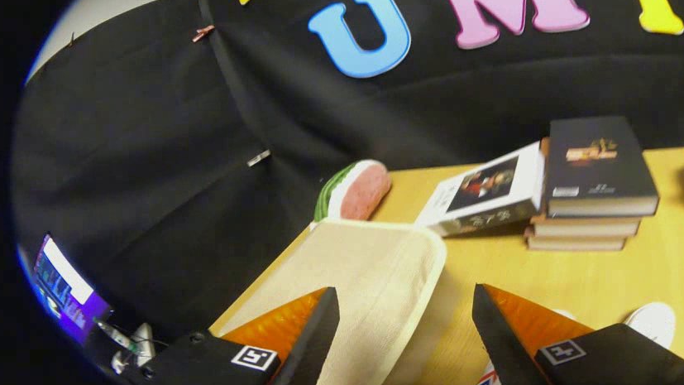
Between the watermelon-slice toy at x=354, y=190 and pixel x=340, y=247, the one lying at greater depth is the watermelon-slice toy at x=354, y=190.
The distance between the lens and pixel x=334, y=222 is 42.1cm.
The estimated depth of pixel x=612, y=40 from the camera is 28.7cm.
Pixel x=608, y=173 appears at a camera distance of 25.3cm.
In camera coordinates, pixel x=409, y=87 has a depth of 71.9cm.
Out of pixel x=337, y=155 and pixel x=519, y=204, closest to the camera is pixel x=519, y=204.
